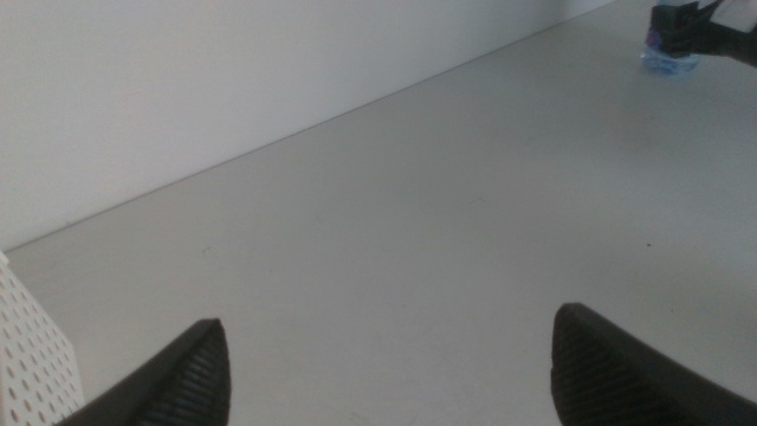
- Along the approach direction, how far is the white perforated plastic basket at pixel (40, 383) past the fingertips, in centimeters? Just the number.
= 20.1
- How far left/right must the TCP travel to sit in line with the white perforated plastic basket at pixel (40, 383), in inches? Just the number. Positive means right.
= -9.3
